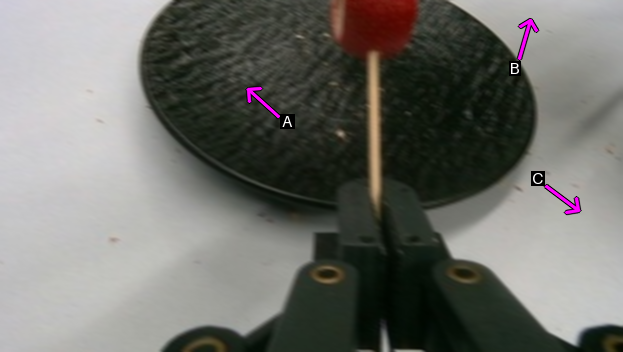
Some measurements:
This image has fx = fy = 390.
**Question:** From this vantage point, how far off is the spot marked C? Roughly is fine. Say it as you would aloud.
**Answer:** nineteen centimetres

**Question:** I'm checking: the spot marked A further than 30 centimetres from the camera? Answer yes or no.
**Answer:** no

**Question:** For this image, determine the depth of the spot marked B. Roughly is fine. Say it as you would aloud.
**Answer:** thirty-two centimetres

